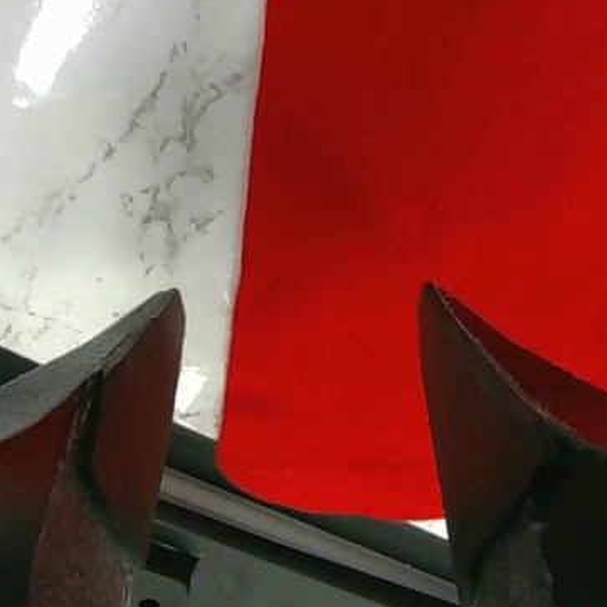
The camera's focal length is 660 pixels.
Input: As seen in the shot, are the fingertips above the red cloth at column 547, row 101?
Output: no
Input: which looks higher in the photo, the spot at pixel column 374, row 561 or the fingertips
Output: the fingertips
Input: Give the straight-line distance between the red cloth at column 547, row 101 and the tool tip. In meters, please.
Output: 0.073
